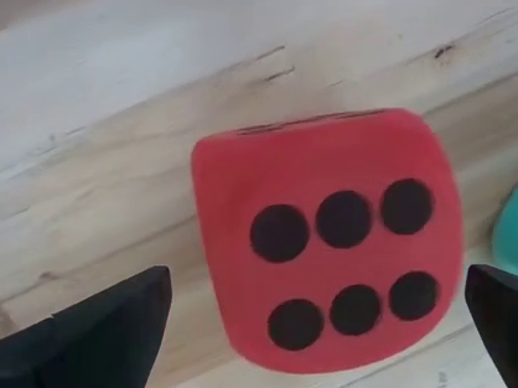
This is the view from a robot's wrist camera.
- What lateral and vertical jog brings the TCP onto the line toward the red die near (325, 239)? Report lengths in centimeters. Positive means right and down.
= 0.0, -1.0
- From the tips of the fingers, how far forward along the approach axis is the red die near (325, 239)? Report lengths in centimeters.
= 0.7
